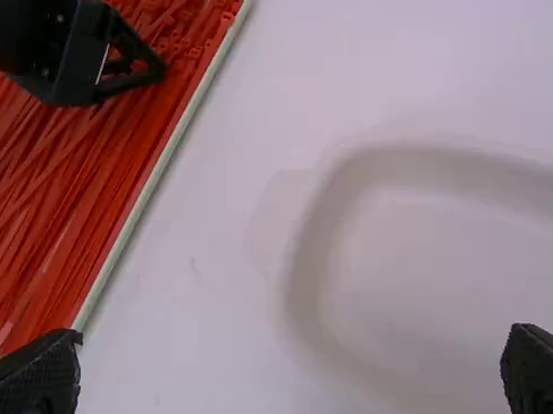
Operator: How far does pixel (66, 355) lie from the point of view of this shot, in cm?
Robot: 9
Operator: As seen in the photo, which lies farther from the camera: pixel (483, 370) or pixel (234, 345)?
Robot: pixel (234, 345)
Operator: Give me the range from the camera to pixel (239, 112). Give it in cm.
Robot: 33
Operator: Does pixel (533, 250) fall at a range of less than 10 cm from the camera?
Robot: no
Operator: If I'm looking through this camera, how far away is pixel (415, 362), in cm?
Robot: 24
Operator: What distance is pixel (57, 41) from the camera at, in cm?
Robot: 25
